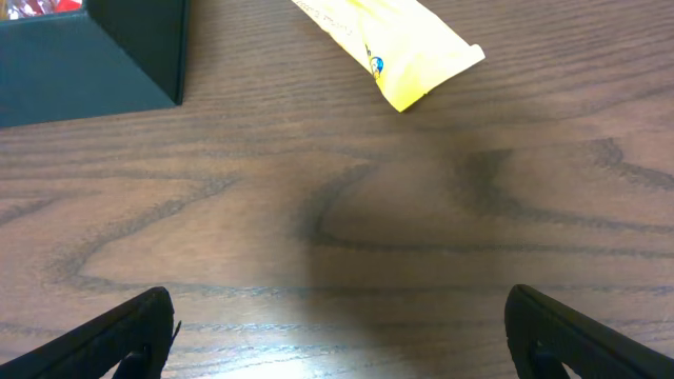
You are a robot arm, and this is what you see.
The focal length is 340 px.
Question: How far ahead, along the approach direction, is the yellow packet located at (405, 46) from the gripper fingers?
A: 0.28 m
B: 0.13 m
Answer: B

Question: how much to move the arm left or right and up or down so it lines up with the yellow packet located at (405, 46)
A: right: 0.04 m, then down: 0.06 m
B: left: 0.04 m, then up: 0.06 m
C: right: 0.04 m, then up: 0.06 m
D: left: 0.04 m, then down: 0.06 m
Answer: C

